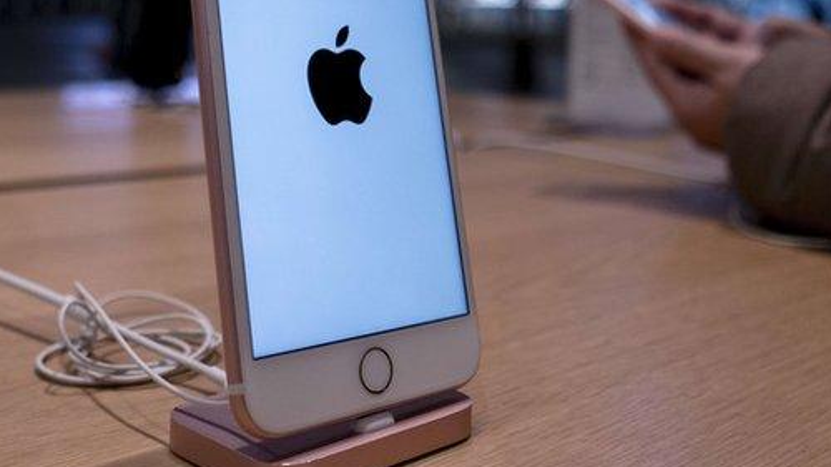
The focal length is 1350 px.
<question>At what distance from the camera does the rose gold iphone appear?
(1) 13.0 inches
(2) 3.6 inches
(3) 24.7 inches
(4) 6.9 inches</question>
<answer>1</answer>
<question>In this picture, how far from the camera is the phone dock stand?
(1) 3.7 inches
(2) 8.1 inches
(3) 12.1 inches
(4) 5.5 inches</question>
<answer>3</answer>
